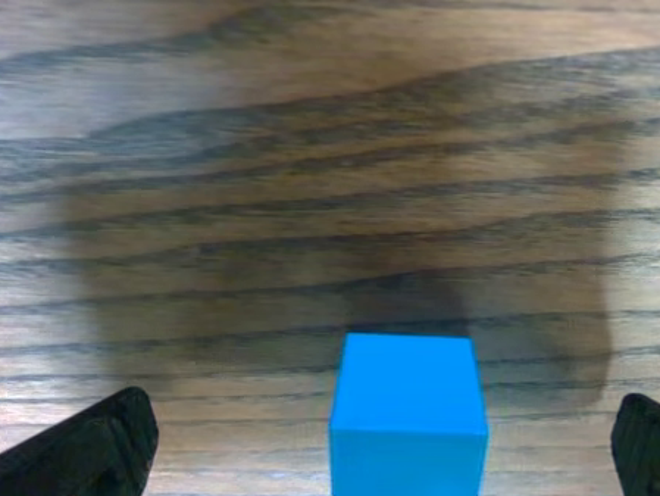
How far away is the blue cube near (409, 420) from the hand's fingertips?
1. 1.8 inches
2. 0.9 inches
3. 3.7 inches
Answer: 2.
